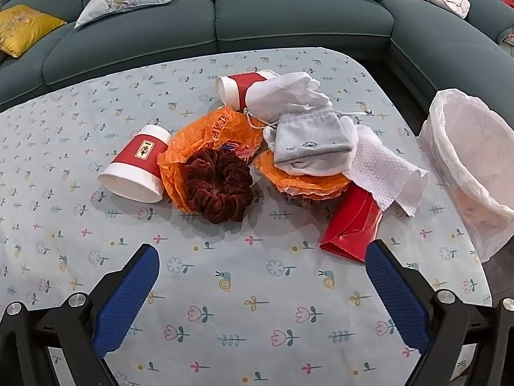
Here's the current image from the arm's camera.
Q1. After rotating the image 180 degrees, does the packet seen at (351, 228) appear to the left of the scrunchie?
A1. yes

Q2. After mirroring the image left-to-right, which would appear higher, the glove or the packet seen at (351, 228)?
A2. the glove

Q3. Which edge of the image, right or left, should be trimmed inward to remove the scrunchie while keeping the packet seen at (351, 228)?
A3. left

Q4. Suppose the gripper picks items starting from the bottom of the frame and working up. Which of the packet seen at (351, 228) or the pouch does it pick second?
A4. the pouch

